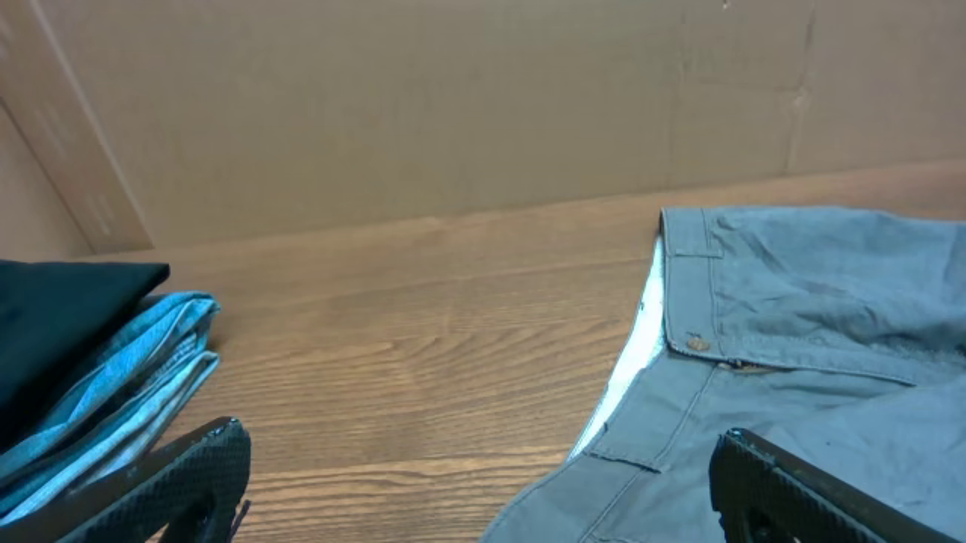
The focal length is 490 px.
The side of the gripper that the black garment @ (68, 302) is on is the left.
Compared with the jaws, the small button is off to the right.
The distance between the lens and the grey fabric @ (817, 291) is 39 cm.
Measured along the approach axis, the fingertips are short of the black garment by 21 cm.
Ignoring sideways offset, the small button is ahead of the fingertips along the gripper's pointing direction by 23 cm.
